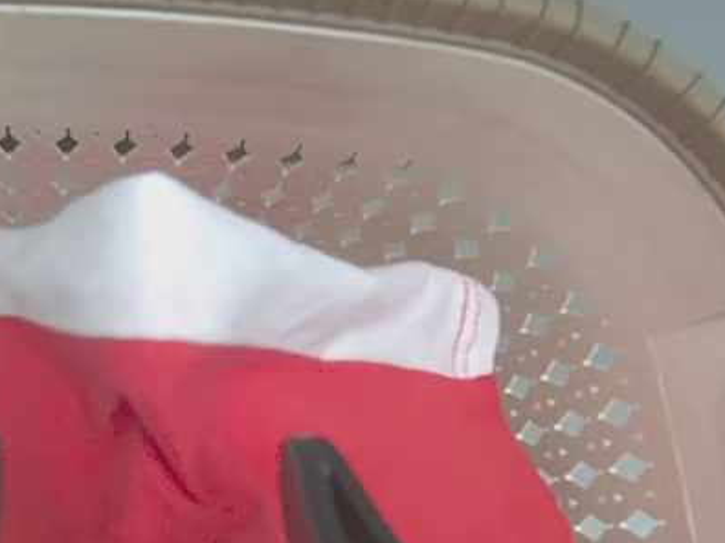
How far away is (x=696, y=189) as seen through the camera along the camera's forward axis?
0.520 ft

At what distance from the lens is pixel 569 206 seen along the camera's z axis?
17.5 cm

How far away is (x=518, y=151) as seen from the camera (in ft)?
0.582

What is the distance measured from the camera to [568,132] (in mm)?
172

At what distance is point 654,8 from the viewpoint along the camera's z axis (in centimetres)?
30.7

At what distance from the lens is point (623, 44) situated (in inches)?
6.41

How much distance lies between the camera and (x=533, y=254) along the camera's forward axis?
0.182 m

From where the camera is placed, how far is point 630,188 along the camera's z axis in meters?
0.167
